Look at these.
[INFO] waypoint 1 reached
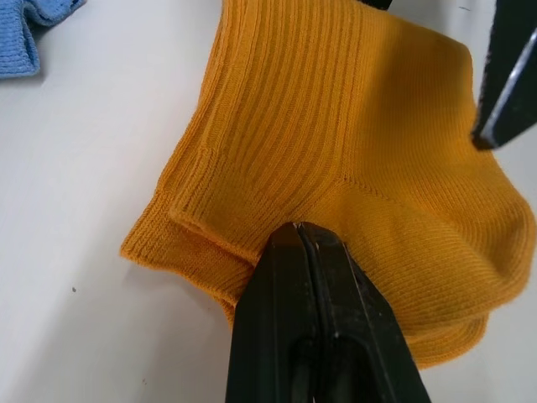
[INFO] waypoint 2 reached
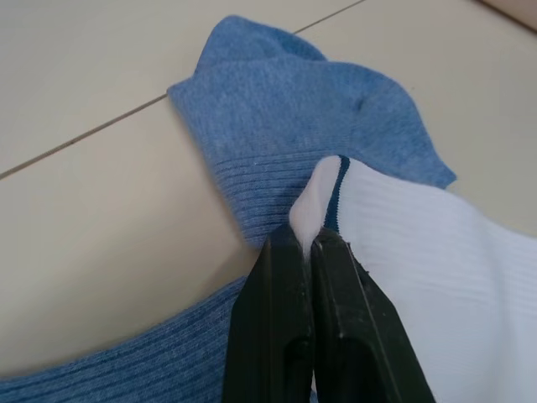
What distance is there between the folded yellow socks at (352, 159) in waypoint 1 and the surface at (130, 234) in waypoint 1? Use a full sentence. The Euclidean distance from the folded yellow socks at (352, 159) in waypoint 1 to the surface at (130, 234) in waypoint 1 measures 0.071 m.
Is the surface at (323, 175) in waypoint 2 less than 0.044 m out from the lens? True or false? false
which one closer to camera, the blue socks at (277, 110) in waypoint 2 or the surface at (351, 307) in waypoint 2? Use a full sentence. Checking the blue socks at (277, 110) in waypoint 2 against the surface at (351, 307) in waypoint 2, the one with less depth is the surface at (351, 307) in waypoint 2.
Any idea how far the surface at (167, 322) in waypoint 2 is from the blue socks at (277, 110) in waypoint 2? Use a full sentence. The estimated distance from the blue socks at (277, 110) in waypoint 2 to the surface at (167, 322) in waypoint 2 is 0.084 m.
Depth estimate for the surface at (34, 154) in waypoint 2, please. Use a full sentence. The distance between the lens and the surface at (34, 154) in waypoint 2 is 0.129 m.
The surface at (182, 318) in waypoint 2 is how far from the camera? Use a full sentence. The camera depth at the surface at (182, 318) in waypoint 2 is 0.089 m.
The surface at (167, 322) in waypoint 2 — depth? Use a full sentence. The camera sees the surface at (167, 322) in waypoint 2 at a depth of 0.093 m.
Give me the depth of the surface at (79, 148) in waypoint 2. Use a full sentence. The surface at (79, 148) in waypoint 2 lies at roughly 0.132 m from the camera.
